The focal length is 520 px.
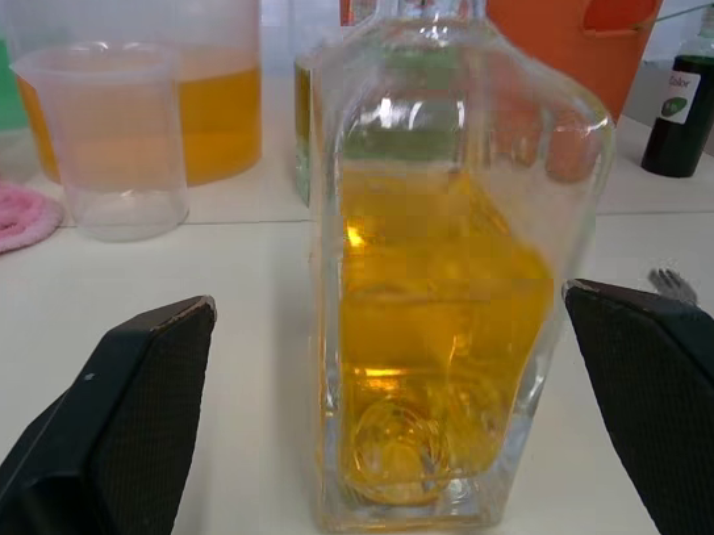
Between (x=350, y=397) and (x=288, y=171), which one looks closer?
(x=350, y=397)

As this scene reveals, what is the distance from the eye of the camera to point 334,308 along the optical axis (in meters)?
0.110

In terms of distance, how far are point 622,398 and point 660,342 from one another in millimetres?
14

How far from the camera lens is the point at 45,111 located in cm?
24.4

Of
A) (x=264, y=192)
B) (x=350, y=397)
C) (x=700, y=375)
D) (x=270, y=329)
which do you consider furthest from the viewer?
(x=264, y=192)

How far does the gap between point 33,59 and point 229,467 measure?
0.810ft

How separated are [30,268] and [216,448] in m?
0.157

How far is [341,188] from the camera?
9.4 cm

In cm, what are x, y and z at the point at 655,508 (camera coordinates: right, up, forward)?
(4.3, -3.4, 7.5)

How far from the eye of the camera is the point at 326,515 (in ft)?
0.471

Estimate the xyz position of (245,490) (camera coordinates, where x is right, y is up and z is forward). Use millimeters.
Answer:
(-33, -65, 150)

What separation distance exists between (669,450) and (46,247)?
0.289 metres

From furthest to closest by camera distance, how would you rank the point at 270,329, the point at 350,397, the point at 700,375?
1. the point at 270,329
2. the point at 350,397
3. the point at 700,375

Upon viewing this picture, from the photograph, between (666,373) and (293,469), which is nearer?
(666,373)

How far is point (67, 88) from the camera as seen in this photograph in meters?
0.234

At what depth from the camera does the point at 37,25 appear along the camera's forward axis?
28.0 centimetres

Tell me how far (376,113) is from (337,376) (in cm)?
6.1

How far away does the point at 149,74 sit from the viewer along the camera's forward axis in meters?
0.248

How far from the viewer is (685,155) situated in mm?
387

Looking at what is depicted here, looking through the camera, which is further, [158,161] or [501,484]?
[158,161]

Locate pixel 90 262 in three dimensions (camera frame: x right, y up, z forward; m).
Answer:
(-0.136, 0.003, 0.258)

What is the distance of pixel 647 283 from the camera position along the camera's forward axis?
262 mm
